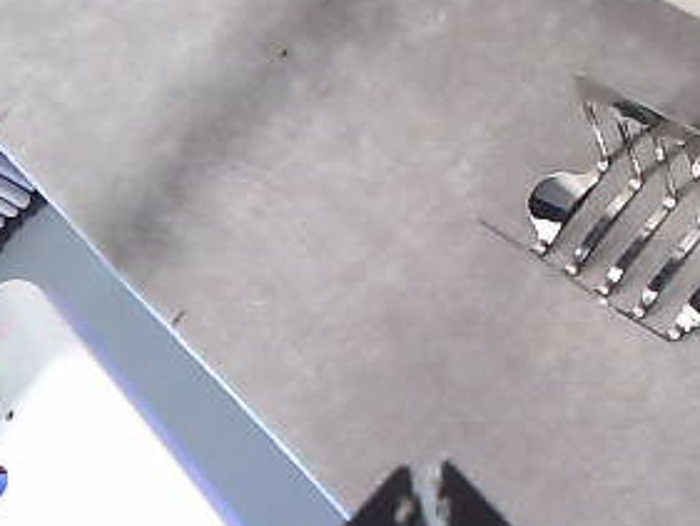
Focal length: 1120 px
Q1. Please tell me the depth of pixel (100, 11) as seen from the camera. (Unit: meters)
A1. The depth is 0.708 m.

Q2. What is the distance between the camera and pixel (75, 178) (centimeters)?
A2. I'd estimate 66.2 cm.

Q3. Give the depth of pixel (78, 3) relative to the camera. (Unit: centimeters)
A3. Somewhere near 72.2 cm.

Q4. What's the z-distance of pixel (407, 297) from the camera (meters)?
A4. Approximately 0.520 m.

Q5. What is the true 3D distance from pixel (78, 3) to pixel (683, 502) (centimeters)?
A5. My estimate is 49.3 cm.

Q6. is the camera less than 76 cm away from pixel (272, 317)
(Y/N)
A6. Y

